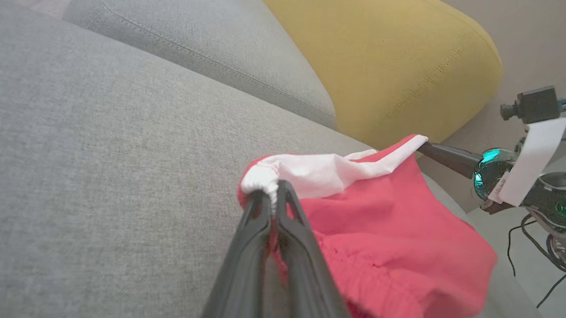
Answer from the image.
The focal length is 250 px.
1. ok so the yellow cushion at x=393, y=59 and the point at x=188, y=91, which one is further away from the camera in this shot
yellow cushion at x=393, y=59
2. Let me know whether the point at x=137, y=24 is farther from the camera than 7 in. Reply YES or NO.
YES
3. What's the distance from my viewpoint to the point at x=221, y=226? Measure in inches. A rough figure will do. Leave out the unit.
5
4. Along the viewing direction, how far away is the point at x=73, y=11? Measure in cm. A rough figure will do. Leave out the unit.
32
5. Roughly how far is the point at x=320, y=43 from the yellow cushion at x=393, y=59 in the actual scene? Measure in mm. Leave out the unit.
286
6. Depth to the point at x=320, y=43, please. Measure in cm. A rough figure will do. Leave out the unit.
81
